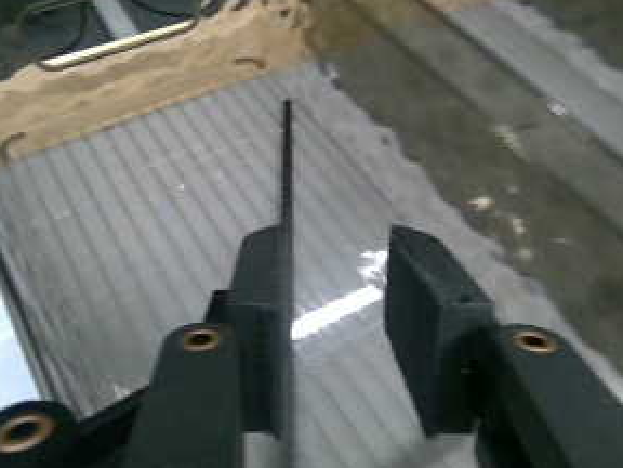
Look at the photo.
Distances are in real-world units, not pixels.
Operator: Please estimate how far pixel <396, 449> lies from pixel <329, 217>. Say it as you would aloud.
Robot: four inches
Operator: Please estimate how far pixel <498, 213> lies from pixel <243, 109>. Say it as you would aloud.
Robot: six inches
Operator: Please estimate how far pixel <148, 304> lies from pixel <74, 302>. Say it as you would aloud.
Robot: one inch
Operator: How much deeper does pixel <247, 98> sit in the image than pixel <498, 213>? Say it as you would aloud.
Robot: three inches
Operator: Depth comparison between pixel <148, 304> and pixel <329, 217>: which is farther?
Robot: pixel <329, 217>
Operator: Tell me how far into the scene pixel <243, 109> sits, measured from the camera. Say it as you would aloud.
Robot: ten inches
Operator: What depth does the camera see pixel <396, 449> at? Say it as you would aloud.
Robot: seven inches
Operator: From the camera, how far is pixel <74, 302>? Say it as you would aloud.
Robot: seven inches
